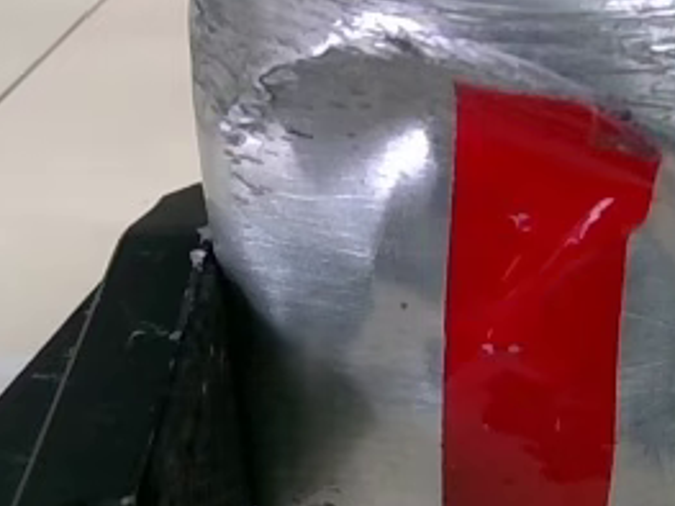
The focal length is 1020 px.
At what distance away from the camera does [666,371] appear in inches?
2.48

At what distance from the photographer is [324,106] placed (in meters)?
0.06

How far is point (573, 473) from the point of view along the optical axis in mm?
67

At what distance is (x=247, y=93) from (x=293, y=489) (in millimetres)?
31

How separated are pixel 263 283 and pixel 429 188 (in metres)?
0.02

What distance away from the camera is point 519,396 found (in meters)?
0.07

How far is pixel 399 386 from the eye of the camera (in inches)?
2.66

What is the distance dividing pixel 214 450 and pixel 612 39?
0.04 metres

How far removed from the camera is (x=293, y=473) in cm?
7.8

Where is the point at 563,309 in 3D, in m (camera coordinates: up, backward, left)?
(-0.003, -0.061, -0.014)

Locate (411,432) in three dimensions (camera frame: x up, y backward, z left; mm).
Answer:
(-12, -69, -5)

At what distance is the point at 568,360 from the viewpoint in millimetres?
63

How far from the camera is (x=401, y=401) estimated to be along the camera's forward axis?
0.223 ft

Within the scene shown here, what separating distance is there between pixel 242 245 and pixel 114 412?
1.4 centimetres

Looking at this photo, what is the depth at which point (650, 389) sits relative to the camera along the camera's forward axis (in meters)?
0.06

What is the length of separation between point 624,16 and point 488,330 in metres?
0.02

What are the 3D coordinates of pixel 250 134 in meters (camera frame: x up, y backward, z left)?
(0.008, -0.066, 0.006)
